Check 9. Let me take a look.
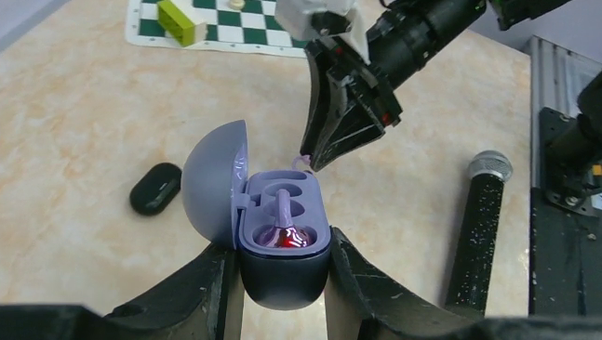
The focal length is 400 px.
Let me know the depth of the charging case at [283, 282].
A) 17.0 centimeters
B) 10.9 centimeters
B
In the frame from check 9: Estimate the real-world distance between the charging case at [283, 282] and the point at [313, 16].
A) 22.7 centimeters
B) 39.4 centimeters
A
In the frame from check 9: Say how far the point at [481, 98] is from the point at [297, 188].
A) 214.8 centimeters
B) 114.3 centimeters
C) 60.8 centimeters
C
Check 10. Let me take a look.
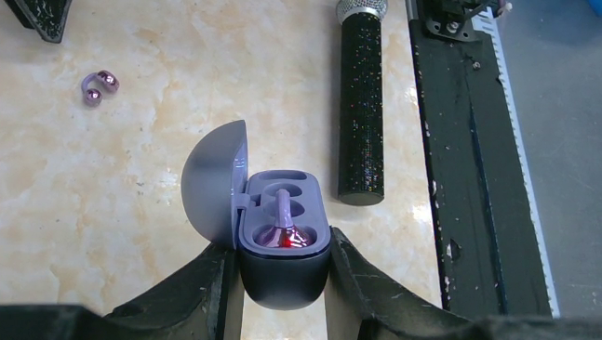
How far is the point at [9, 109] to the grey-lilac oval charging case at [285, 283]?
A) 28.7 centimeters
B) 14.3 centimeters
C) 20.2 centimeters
A
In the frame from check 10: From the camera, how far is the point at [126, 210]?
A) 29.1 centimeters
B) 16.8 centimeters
A
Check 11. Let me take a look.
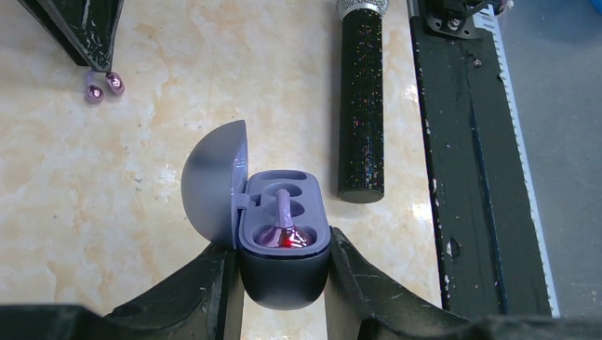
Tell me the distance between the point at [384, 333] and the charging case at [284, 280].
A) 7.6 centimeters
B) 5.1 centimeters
B
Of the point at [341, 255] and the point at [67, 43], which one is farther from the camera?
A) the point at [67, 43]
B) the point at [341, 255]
A
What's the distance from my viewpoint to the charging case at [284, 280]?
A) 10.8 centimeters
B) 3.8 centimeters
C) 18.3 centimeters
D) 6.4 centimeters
A
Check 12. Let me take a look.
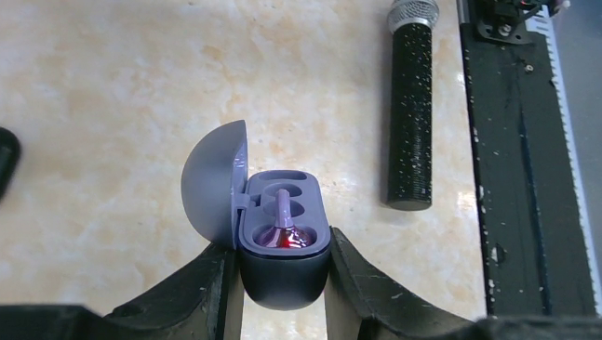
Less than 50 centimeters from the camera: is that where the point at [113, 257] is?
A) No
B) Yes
B
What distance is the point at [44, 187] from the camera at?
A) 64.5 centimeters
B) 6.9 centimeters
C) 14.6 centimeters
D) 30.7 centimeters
D
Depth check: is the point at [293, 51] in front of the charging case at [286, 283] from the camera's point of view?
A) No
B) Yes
A
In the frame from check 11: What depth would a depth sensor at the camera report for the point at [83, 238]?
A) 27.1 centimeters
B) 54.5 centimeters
A
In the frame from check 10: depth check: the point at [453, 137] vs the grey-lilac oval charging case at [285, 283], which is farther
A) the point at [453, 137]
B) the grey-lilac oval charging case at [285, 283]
A
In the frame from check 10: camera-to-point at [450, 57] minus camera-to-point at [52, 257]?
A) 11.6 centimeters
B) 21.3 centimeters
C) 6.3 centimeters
B
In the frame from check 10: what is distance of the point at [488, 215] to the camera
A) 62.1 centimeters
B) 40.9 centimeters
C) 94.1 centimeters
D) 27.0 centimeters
B
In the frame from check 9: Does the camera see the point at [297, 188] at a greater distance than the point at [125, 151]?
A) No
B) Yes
A
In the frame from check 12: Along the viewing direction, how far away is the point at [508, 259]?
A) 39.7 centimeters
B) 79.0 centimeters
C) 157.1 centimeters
A
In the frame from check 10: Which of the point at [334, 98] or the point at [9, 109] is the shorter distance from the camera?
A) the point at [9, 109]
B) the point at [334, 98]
A
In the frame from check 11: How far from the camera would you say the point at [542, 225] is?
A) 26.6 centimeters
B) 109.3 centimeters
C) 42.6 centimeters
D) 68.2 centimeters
C
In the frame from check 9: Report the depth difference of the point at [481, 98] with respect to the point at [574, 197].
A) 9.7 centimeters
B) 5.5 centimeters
A
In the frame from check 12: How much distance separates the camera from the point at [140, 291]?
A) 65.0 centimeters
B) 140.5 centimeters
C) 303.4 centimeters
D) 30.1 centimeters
D
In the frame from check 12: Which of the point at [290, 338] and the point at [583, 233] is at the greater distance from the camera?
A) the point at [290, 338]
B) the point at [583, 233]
B
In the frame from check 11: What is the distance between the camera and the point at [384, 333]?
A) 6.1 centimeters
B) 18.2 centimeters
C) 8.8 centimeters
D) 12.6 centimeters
A
